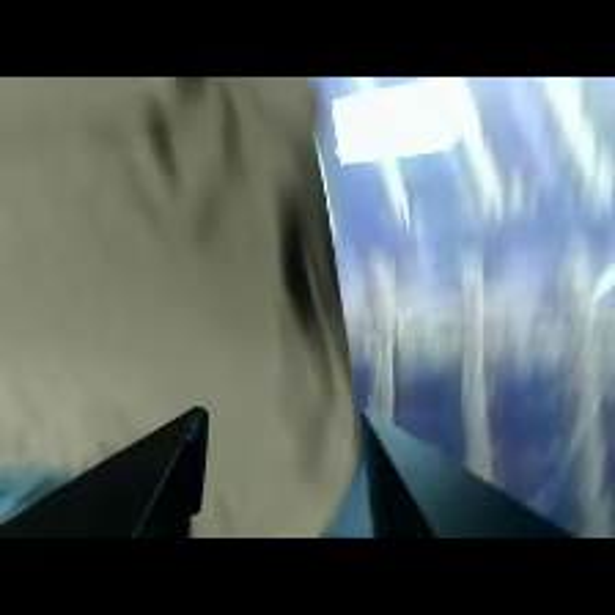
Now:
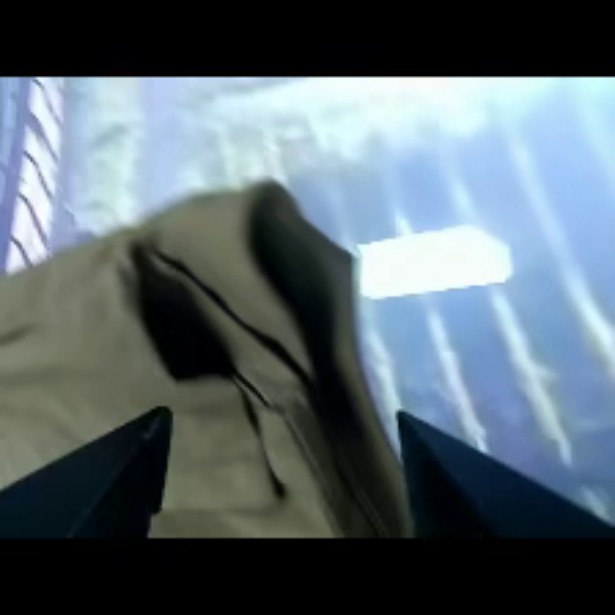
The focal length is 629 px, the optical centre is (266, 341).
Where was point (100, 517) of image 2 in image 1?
on the gripper
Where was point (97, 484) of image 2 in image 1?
on the gripper
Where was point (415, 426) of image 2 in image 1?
on the gripper
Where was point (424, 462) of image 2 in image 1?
on the gripper
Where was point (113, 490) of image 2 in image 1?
on the gripper
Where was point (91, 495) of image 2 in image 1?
on the gripper
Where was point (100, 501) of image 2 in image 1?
on the gripper
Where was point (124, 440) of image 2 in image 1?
on the gripper
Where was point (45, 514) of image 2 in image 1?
on the gripper
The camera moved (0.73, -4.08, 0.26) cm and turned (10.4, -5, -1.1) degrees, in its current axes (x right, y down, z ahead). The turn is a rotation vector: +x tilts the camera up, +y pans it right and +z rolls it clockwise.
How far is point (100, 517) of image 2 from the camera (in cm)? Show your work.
In image 1: it moves with the camera, so can't triangulate
Depth: about 14.4 cm
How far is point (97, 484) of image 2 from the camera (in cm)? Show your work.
In image 1: it moves with the camera, so can't triangulate
Depth: about 14.1 cm
